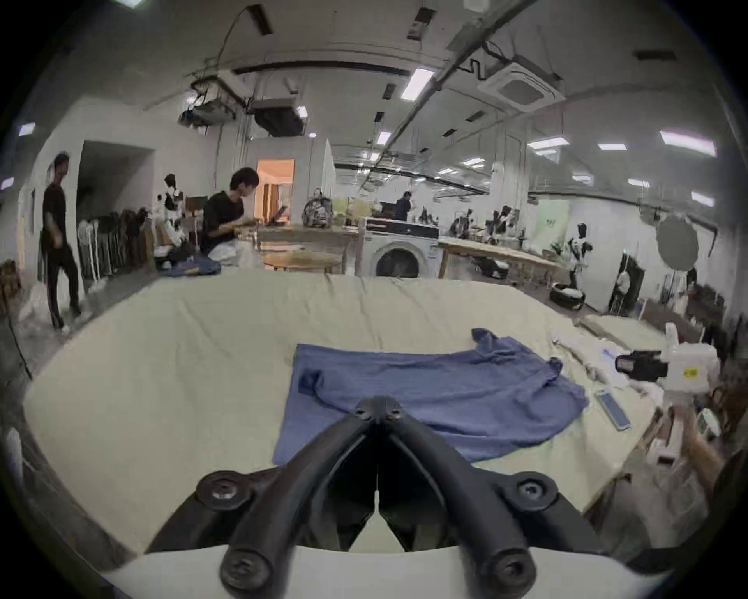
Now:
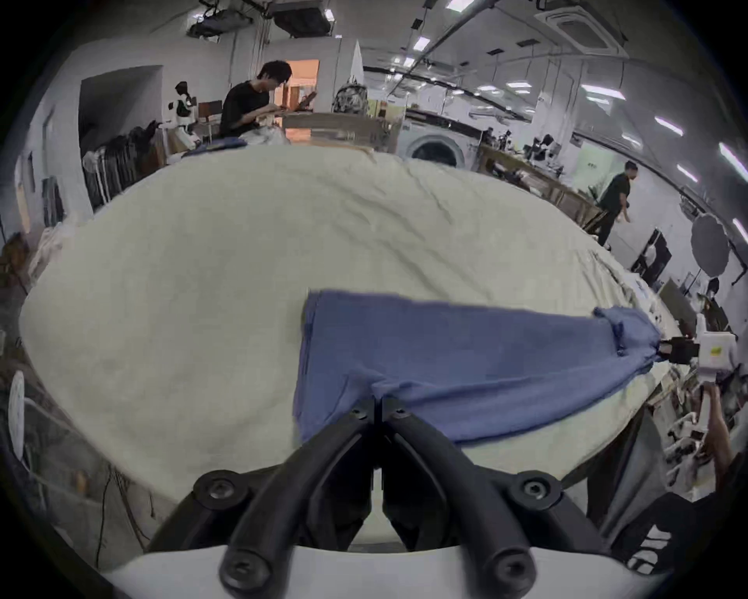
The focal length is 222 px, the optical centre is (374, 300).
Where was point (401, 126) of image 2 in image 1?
[364, 238]
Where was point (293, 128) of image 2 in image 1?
[267, 240]
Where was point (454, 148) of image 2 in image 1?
[415, 252]
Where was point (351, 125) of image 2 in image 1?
[319, 238]
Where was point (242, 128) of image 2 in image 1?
[220, 238]
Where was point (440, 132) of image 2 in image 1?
[401, 238]
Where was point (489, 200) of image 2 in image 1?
[438, 321]
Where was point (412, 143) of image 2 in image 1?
[375, 252]
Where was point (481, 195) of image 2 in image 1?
[431, 317]
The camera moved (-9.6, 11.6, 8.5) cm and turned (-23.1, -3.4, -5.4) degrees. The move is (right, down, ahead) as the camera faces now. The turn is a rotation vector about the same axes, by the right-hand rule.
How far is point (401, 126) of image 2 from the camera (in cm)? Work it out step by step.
Same point in image 1: (364, 238)
Lens distortion: too large to triangulate
Estimated depth ≈ 118.9 cm
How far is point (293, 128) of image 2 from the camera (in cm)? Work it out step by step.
Same point in image 1: (267, 240)
Lens distortion: too large to triangulate
Estimated depth ≈ 122.3 cm
